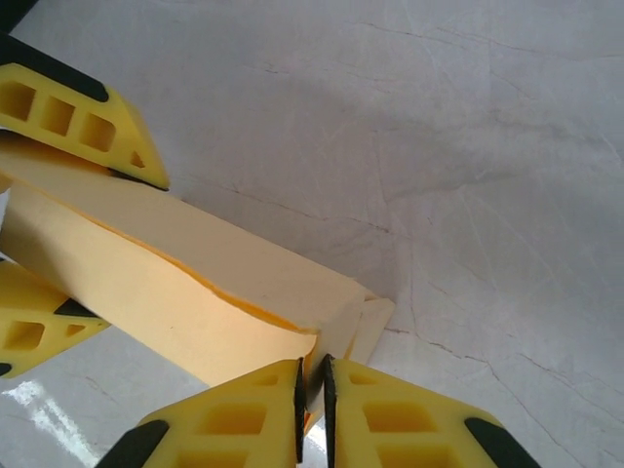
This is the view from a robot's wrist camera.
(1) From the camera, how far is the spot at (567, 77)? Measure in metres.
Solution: 0.193 metres
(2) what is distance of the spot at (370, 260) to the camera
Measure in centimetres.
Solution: 21.2 centimetres
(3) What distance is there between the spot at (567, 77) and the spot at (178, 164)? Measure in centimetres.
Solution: 23.1 centimetres
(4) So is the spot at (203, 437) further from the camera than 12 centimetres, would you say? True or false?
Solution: false
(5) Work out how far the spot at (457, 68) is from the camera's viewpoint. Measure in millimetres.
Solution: 210 millimetres
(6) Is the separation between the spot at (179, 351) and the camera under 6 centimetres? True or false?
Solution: false
